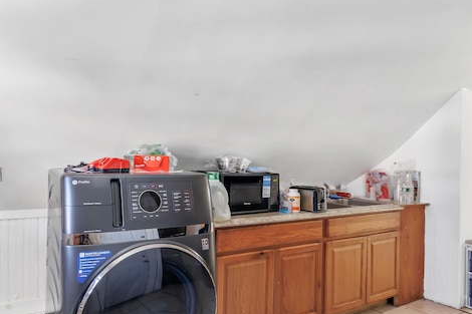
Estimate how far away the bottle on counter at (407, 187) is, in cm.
303.9
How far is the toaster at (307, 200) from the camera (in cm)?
250.6
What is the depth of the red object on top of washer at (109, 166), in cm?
149.0
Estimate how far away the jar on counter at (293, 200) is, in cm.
250.8
